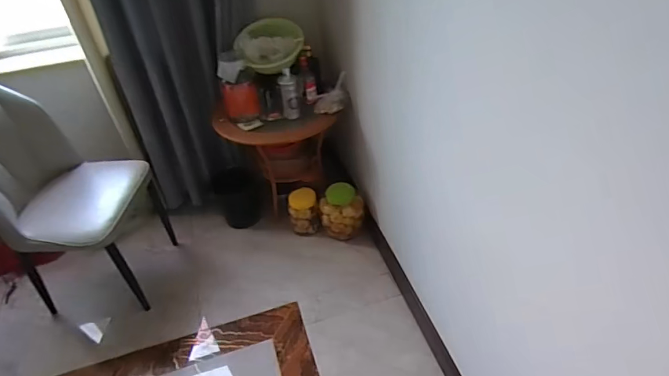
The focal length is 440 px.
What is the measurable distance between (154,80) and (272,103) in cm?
47.2

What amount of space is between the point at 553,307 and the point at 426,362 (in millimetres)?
539

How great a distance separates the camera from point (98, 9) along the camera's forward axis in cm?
157.0

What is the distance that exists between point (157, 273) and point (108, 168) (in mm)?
504

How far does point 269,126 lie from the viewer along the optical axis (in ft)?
5.955

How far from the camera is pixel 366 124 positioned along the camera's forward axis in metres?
1.754

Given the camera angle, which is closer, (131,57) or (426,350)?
(426,350)

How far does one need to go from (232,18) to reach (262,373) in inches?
53.48

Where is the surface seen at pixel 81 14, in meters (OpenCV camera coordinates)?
(-0.891, -0.613, 1.561)

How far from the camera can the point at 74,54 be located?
214.0 cm

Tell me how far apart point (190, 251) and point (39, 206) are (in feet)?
2.066

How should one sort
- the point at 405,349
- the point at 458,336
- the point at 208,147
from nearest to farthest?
the point at 458,336 < the point at 405,349 < the point at 208,147

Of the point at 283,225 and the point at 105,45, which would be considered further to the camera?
the point at 283,225

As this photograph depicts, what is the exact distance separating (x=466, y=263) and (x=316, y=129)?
0.823 m

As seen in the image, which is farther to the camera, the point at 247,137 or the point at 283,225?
the point at 283,225

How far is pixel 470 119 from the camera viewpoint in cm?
121.8

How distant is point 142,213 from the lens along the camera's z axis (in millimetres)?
1929

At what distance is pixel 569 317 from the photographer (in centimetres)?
105.0

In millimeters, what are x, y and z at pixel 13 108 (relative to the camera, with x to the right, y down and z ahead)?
(-1172, -290, 1619)

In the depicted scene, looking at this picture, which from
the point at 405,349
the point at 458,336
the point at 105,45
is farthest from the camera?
the point at 105,45

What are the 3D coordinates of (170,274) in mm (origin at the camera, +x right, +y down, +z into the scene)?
(-716, 380, 1935)

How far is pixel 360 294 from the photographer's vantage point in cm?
174.2

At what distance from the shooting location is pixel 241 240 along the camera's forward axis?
2077 millimetres
